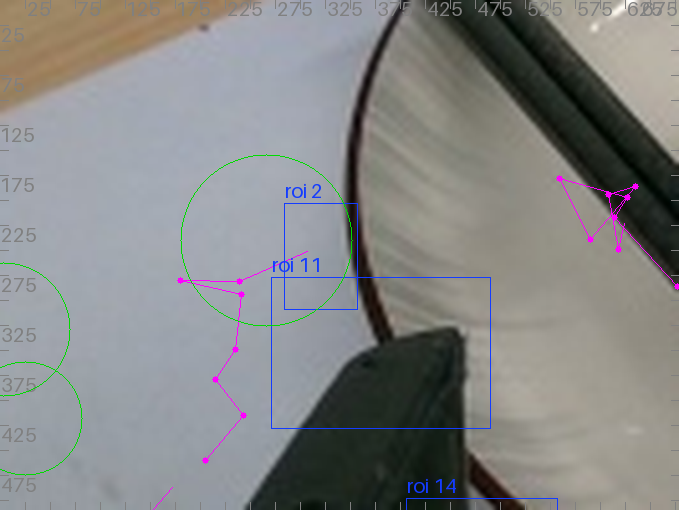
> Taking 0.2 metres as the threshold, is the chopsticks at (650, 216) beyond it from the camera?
No
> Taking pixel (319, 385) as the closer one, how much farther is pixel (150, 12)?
0.111 metres
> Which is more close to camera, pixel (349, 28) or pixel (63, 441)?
Pixel (63, 441)
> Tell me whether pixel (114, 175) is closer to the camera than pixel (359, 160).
No
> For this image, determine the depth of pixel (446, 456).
0.086 metres
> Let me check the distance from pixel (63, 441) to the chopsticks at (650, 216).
0.103 metres
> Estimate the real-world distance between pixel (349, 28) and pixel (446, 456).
0.163 metres
